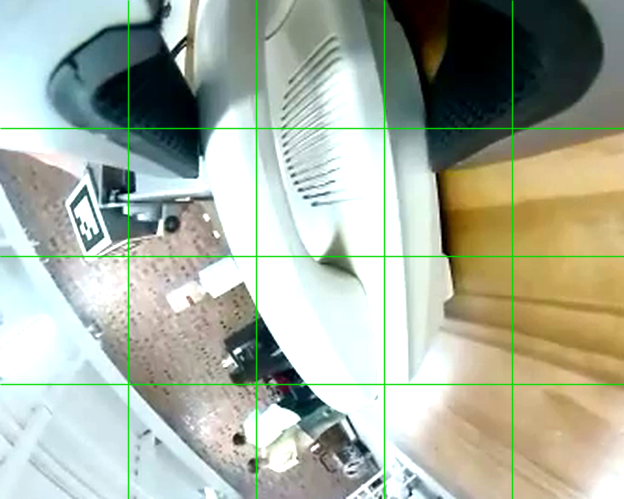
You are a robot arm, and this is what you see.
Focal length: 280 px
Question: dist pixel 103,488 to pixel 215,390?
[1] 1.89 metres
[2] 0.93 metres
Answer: [1] 1.89 metres

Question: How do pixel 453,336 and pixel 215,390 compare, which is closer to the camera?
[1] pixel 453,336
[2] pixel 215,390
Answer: [1] pixel 453,336

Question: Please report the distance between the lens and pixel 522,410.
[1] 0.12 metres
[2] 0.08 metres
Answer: [1] 0.12 metres

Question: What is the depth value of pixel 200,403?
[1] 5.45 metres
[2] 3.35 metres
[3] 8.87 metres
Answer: [2] 3.35 metres

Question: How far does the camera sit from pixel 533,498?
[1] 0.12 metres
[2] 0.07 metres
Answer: [1] 0.12 metres

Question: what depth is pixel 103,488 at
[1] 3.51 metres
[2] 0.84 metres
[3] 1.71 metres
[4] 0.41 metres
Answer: [3] 1.71 metres

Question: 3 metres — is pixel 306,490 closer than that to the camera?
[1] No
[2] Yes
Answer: [1] No

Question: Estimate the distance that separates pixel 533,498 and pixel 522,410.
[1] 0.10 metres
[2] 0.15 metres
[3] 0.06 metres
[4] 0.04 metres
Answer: [1] 0.10 metres

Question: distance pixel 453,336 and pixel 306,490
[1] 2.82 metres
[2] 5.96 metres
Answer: [2] 5.96 metres

